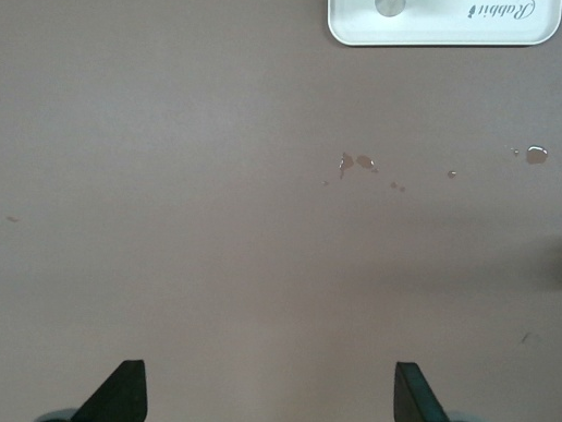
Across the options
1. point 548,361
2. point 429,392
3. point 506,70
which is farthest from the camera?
point 548,361

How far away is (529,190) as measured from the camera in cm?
59.1

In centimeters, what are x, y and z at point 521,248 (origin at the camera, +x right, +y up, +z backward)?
(35.2, -5.4, -60.2)

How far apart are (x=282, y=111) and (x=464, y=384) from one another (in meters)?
0.499

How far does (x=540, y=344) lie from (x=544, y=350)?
0.012 m

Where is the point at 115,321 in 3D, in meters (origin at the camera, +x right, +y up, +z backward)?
(-0.261, -0.174, -0.668)

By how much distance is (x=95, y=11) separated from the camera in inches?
24.08

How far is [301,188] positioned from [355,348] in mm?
261

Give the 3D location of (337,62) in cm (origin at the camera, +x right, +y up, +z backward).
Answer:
(7.8, 20.6, -59.3)

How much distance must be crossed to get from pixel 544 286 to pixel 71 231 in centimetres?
71.9

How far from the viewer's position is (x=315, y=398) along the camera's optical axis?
25.85 inches

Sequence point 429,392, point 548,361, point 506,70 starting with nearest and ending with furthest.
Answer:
point 429,392, point 506,70, point 548,361

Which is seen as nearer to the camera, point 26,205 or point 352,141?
point 352,141

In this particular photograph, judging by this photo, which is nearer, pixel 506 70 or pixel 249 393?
pixel 506 70

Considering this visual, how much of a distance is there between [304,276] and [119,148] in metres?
0.333

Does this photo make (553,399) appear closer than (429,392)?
No

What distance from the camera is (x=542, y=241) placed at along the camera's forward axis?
1.963 ft

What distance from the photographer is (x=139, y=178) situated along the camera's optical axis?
25.04 inches

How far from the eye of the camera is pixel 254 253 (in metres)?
0.636

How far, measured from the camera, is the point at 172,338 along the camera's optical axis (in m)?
0.664

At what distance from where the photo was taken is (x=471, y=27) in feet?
1.869

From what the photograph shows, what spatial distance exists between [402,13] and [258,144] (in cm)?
26.5

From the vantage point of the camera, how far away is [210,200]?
24.85 inches
